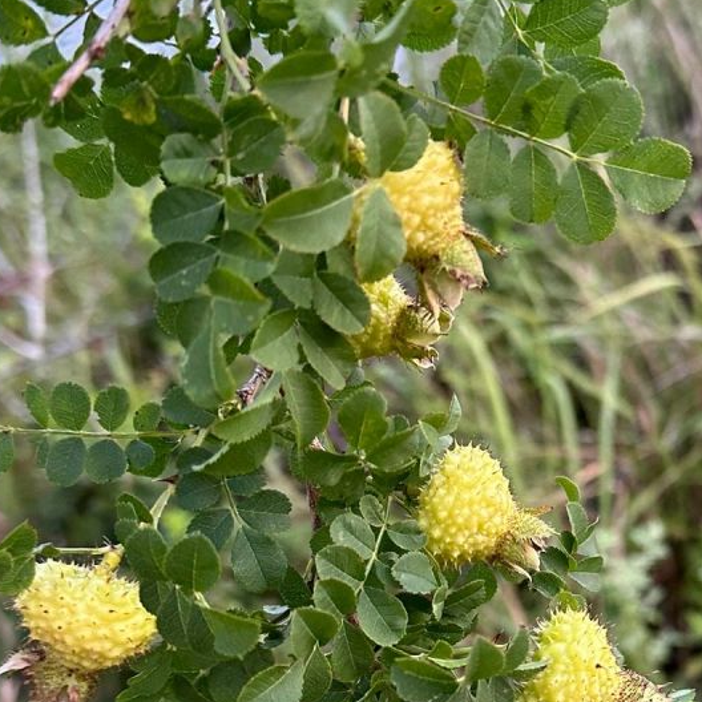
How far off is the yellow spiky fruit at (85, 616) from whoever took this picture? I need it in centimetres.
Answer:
Roughly 37.3 centimetres.
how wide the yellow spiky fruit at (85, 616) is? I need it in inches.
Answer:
roughly 1.4 inches
